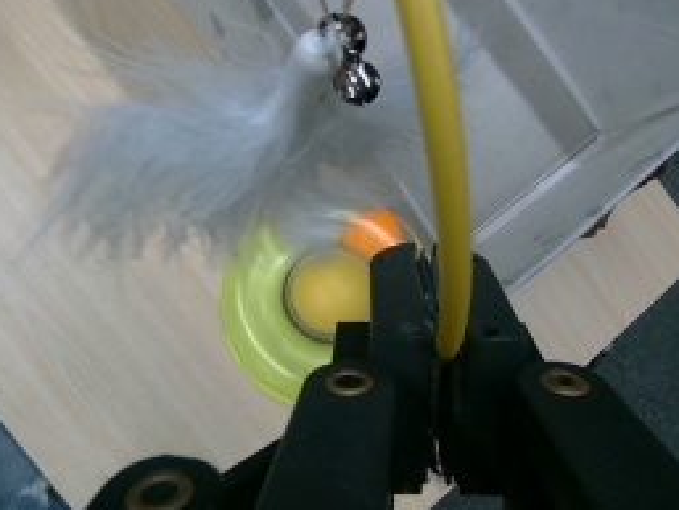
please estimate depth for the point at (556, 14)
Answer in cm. 51.7 cm
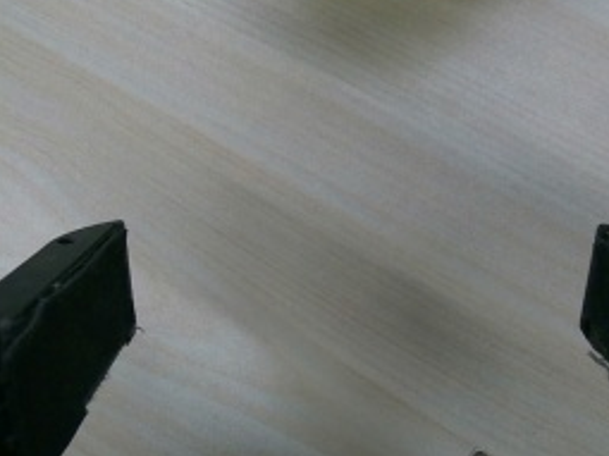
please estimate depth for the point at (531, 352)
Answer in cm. 13.6 cm
